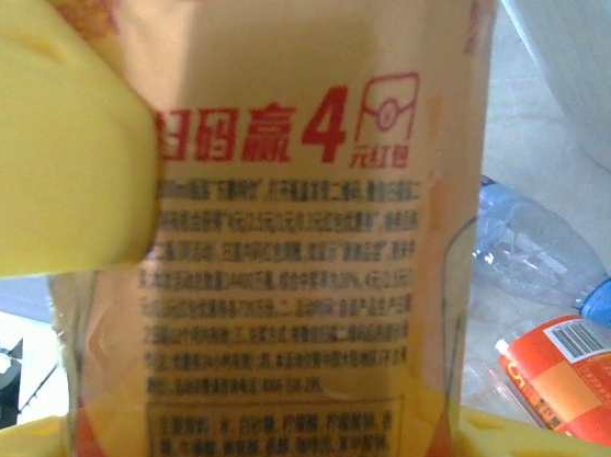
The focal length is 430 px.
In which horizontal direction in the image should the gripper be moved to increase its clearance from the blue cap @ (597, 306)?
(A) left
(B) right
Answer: (A) left
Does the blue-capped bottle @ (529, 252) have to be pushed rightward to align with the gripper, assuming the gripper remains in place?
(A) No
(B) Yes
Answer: (A) No
